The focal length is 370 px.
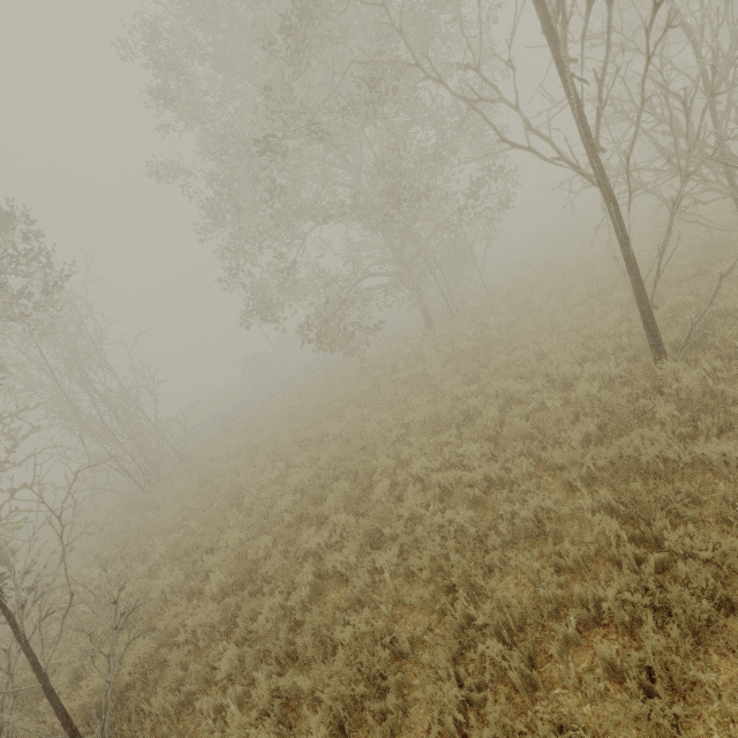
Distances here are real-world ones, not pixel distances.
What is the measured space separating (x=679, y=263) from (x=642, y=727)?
10678mm

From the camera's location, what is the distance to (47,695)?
469 centimetres

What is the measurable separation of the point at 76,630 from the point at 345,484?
463cm

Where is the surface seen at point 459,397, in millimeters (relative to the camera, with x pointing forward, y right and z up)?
(9336, 2290, -715)

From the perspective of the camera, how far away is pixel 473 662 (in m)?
3.92

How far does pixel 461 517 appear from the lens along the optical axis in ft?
16.7

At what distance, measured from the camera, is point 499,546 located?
4.92 meters

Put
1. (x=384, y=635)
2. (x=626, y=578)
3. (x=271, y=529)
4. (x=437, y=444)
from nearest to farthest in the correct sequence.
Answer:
(x=626, y=578) → (x=384, y=635) → (x=437, y=444) → (x=271, y=529)

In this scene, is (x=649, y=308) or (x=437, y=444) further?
(x=437, y=444)

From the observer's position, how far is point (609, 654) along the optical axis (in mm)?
3404

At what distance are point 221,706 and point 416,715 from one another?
2.78m

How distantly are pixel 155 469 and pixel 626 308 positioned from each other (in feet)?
59.9

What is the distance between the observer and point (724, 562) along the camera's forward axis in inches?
128

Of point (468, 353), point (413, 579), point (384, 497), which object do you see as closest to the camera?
point (413, 579)

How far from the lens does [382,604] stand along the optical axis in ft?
15.4

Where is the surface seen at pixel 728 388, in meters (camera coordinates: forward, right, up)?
(5.18, 5.04, -0.27)

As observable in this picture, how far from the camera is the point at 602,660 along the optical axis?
10.6 feet

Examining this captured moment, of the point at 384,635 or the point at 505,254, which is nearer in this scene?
the point at 384,635

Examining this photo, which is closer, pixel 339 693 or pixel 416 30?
pixel 339 693

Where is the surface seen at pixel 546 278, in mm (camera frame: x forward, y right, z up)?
(14586, 6997, 3578)

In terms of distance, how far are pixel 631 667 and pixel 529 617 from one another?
1.16 m

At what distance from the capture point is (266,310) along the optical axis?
563 inches

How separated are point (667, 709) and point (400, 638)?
2.53 metres
